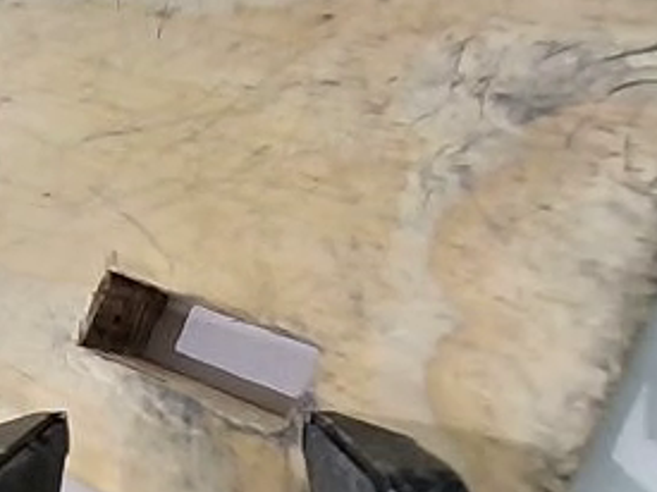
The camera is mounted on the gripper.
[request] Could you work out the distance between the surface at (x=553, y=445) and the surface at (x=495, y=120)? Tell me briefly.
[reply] 4.6 cm or so.
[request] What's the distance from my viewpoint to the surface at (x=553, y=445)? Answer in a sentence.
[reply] The camera is 9.4 cm from the surface at (x=553, y=445).
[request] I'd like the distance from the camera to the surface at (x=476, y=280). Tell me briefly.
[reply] Roughly 10.4 cm.
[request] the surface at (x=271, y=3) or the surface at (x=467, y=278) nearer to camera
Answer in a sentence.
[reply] The surface at (x=467, y=278) is closer to the camera.
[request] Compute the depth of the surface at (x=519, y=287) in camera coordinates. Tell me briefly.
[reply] Roughly 10.3 cm.
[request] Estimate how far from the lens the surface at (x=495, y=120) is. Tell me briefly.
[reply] Maybe 11.3 cm.
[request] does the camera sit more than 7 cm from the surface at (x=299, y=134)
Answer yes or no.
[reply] Yes.
